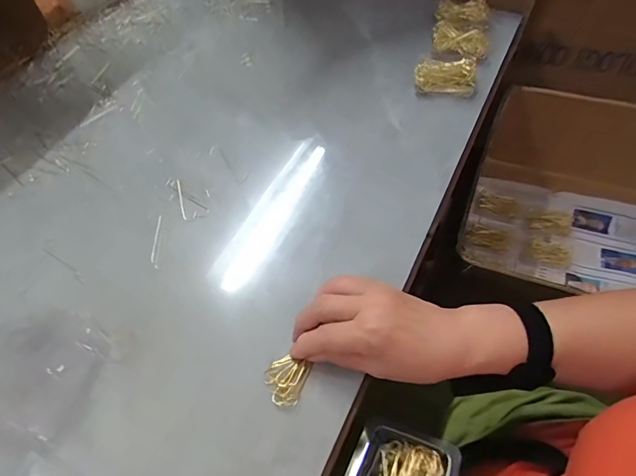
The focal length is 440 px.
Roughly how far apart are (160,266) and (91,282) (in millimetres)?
64

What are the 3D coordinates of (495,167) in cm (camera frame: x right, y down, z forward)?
(32.0, -12.7, 78.4)

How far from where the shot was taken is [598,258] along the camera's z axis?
0.74m

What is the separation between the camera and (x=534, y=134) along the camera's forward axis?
0.71 m

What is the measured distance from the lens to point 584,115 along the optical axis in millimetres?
660

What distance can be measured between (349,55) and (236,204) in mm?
299

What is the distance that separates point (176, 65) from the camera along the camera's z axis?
2.003 ft

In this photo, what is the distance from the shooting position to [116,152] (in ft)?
1.67

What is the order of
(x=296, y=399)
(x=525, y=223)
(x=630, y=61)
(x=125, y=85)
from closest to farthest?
(x=296, y=399), (x=125, y=85), (x=630, y=61), (x=525, y=223)

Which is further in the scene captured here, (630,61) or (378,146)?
(630,61)

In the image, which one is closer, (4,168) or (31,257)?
(31,257)

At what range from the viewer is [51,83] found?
23.64 inches

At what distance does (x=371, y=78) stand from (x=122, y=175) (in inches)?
13.00

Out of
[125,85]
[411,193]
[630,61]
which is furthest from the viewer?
[630,61]

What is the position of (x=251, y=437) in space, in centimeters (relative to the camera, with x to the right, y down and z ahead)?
(-5.1, 15.4, 33.6)

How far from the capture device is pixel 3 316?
39.2 centimetres

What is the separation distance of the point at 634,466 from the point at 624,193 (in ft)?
2.06

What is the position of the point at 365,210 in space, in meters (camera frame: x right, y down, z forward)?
(0.050, -0.029, 0.463)

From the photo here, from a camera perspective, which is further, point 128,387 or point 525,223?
point 525,223

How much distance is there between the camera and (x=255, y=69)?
1.965ft

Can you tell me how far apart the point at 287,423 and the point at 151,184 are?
0.963ft

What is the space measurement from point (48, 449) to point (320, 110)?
0.45 m

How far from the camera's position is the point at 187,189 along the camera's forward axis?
0.47m
